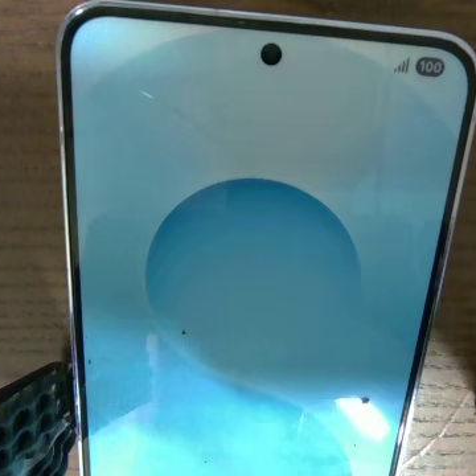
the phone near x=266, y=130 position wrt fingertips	left by 0 cm; up by 6 cm; forward by 0 cm
